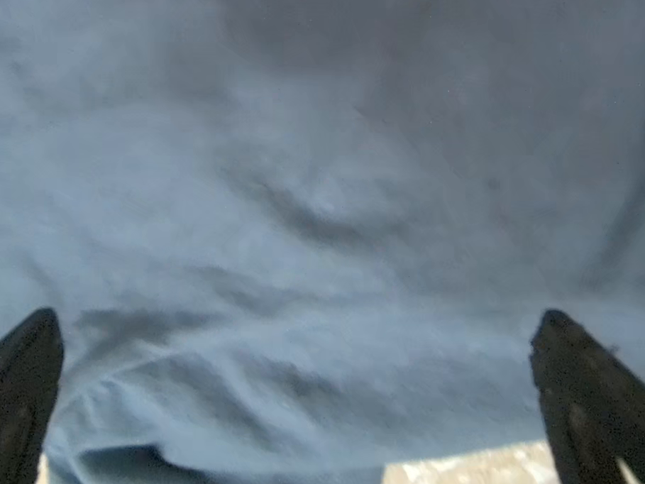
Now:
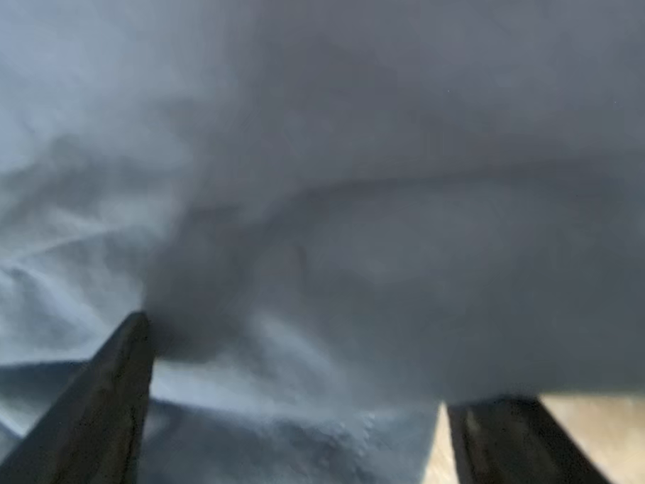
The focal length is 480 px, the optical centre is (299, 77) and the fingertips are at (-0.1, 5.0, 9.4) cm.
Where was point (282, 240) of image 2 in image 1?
[281, 358]
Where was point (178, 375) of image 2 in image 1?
[206, 448]
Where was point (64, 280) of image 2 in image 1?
[142, 388]
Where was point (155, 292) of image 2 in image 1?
[202, 395]
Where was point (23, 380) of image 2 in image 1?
[107, 460]
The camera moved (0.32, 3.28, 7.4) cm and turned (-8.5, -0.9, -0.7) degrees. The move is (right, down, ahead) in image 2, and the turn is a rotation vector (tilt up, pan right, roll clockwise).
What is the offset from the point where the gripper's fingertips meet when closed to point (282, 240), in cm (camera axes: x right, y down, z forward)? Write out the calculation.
Same point in image 1: (281, 358)
Lens distortion: small, but non-square pixels can throw off triangulation
Depth by eye: about 9.5 cm
Right of the camera: about -0.3 cm
Down from the camera: about 3.0 cm
From the fingertips = (right, down, depth) - fingertips = (-0.3, 3.0, 9.5) - (-0.1, 5.0, 9.4) = (-0.2, -2.0, 0.1) cm
Would closing now pinch that exact spot? maybe
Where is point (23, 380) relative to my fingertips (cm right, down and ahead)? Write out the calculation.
Same point in image 1: (107, 460)
Lens distortion: small
With the camera's turn undone = (107, 460) rotated by (8.5, 0.9, 0.7) degrees = (130, 351)
Parallax in x = 130 - 23 = 107 px
Pixels from centre = 130 - 299 = -169 px
Depth = (focal length * move right - pixels from centre * move ahead) / parallax = (480 * 0.32 - (-169) * 7.4) / 107 = (153.6 - (-1250.6)) / 107 = 1404.2 / 107 = 13.1 cm
Right of the camera: about -7.5 cm
Down from the camera: about 7.8 cm
From the fingertips = (right, down, depth) - fingertips = (-7.5, 7.8, 13.1) - (-0.1, 5.0, 9.4) = (-7.4, 2.8, 3.7) cm
Would closing now pinch that exact spot? no
